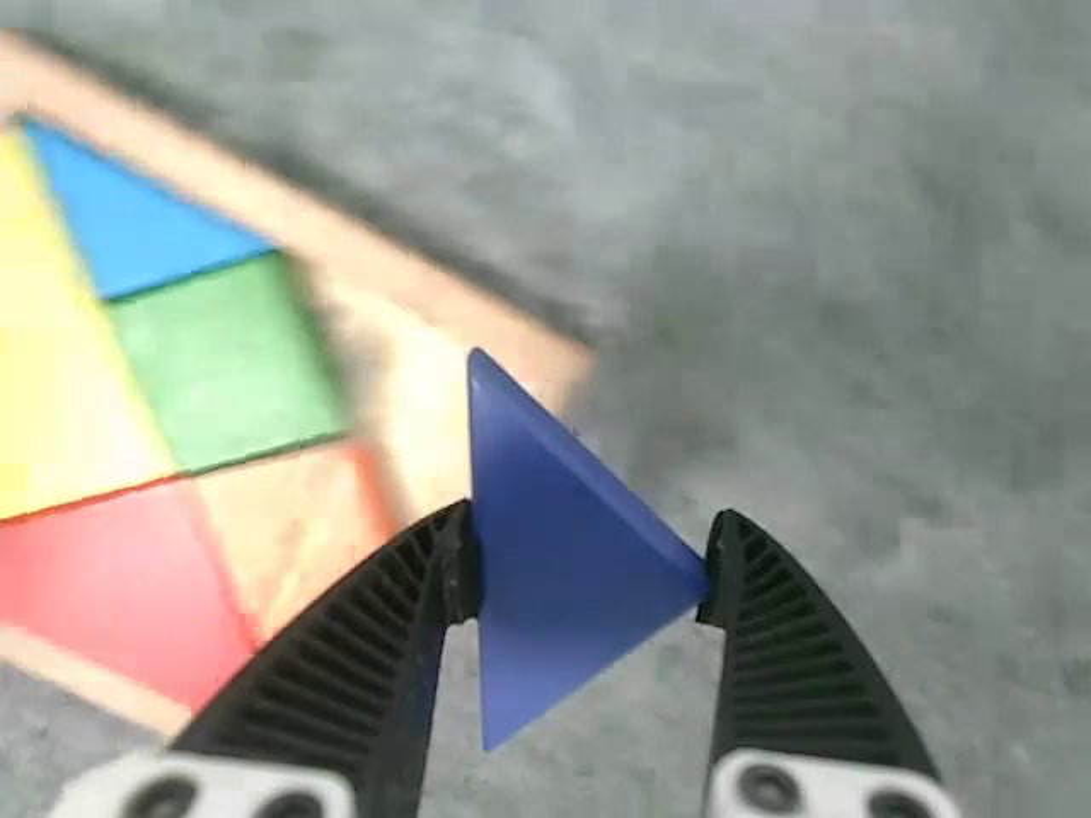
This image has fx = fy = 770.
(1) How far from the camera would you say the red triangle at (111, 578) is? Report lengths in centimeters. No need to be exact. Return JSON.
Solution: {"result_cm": 16}
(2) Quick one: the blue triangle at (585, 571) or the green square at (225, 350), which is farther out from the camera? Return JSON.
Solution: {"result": "green square"}
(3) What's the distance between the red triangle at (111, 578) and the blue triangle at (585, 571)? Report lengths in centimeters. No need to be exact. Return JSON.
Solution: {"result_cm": 11}
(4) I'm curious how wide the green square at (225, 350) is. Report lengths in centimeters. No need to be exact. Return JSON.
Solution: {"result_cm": 4}
